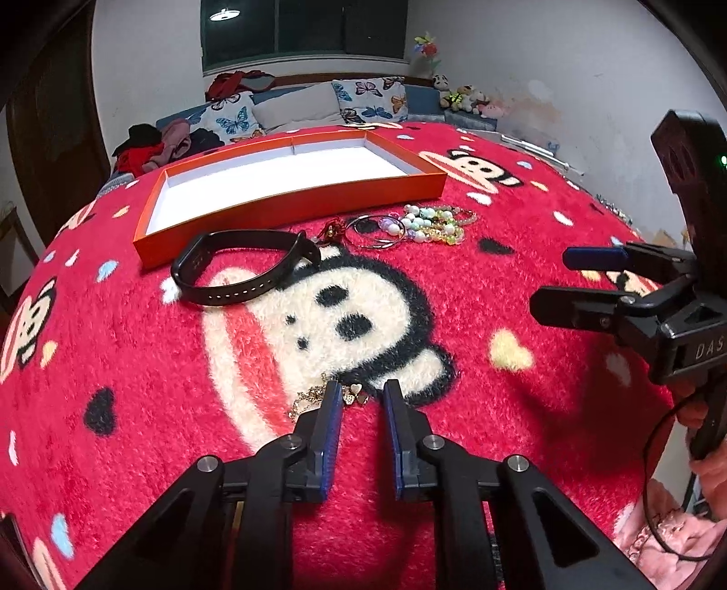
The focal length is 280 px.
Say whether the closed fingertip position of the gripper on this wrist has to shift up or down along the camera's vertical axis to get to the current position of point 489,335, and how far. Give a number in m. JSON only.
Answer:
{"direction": "up", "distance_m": 0.023}

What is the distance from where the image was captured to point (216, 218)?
7.19 inches

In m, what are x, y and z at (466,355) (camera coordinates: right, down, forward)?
(0.056, 0.022, 0.147)

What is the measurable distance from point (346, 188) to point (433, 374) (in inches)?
6.60

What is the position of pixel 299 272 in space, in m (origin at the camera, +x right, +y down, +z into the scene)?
(-0.044, -0.029, 0.183)

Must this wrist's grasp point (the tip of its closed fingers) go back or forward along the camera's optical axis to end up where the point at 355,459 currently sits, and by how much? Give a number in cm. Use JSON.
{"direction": "back", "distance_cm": 2.1}

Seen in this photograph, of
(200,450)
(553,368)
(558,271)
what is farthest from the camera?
(558,271)

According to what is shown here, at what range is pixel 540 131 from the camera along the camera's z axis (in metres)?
1.38

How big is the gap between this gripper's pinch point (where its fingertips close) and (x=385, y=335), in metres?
0.04

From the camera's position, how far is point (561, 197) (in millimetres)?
331

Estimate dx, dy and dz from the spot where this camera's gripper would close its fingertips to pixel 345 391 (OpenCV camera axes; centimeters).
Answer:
(-0.9, 0.2, 0.0)

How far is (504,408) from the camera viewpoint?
12.6cm

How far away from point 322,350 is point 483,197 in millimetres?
274

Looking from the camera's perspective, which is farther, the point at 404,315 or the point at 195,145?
the point at 195,145

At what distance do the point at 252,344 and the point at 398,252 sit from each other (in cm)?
12.1

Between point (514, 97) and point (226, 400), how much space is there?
8.031 feet

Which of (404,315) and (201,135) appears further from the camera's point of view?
(201,135)

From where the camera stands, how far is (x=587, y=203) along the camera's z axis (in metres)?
0.34

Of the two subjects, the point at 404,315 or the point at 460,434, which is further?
the point at 404,315

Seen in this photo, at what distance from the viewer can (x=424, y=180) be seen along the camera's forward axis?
0.813ft

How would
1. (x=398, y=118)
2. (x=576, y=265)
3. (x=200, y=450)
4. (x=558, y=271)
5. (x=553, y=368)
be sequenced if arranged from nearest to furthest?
1. (x=200, y=450)
2. (x=553, y=368)
3. (x=576, y=265)
4. (x=558, y=271)
5. (x=398, y=118)

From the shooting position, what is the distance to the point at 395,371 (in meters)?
0.14

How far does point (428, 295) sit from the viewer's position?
174 mm

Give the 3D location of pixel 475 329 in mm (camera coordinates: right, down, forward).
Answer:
(66, 8, 158)

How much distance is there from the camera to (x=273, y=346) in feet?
0.47

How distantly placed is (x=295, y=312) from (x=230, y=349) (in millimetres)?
44
